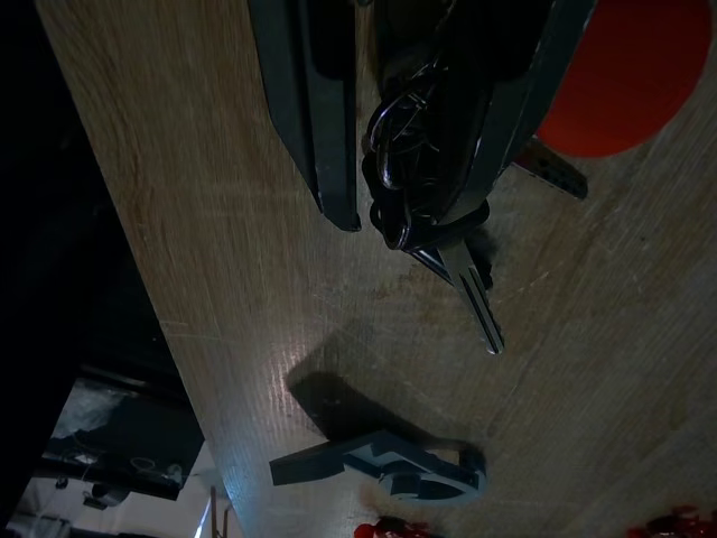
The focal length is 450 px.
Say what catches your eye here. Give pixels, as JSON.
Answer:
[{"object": "key ring", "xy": [391, 178]}]

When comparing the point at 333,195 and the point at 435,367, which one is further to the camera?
the point at 435,367

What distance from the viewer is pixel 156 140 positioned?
0.145 metres

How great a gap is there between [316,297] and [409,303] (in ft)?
0.133

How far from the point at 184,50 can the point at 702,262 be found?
7.73 inches

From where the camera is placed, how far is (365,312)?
0.199 m

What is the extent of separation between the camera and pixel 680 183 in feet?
0.478

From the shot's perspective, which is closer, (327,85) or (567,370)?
(327,85)

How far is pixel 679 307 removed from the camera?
0.609ft

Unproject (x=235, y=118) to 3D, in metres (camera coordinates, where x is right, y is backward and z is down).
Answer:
(-0.038, -0.139, -0.050)

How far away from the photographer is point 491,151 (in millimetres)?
77

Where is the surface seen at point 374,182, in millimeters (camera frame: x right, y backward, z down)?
(4, -122, -26)

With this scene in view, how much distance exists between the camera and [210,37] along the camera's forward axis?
0.404 feet

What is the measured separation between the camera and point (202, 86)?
0.435 ft

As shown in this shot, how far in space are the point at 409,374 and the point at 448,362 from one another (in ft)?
0.073

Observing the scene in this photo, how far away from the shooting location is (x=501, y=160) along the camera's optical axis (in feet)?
0.258

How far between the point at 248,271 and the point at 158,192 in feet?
0.152

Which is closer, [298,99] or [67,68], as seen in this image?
[298,99]
